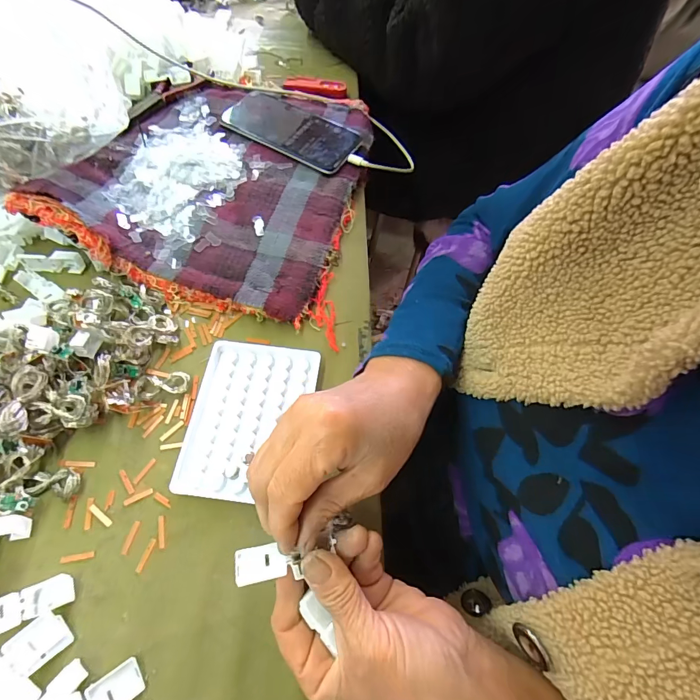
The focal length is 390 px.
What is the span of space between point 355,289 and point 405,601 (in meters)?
0.263

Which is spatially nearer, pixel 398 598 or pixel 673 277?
pixel 673 277

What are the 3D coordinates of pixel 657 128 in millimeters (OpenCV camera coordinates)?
(133, -96, 178)

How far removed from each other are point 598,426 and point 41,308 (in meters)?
0.434

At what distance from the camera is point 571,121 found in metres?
0.687

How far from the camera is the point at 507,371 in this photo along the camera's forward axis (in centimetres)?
25.4

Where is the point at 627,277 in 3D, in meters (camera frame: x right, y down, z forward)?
(0.141, -0.037, 0.206)

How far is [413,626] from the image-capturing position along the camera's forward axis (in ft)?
0.673

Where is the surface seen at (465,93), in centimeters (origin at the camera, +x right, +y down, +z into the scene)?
(17.0, -38.2, 60.1)

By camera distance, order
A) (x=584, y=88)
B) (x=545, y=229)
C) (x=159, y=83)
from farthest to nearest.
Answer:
1. (x=584, y=88)
2. (x=159, y=83)
3. (x=545, y=229)

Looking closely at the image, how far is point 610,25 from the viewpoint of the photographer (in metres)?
0.566

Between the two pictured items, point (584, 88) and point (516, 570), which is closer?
point (516, 570)

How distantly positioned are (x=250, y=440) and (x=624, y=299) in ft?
0.849

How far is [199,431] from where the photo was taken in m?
0.308

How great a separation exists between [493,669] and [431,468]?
174 mm

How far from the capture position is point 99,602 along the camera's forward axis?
25.0 centimetres

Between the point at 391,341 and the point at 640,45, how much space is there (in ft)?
2.220

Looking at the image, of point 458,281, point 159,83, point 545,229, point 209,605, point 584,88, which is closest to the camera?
point 545,229

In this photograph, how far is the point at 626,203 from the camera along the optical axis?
0.196 meters

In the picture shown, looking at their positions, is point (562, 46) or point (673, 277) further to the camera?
point (562, 46)

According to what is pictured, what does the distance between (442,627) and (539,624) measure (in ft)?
0.167

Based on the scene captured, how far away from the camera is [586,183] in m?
0.204

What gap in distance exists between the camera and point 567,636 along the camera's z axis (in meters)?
0.201
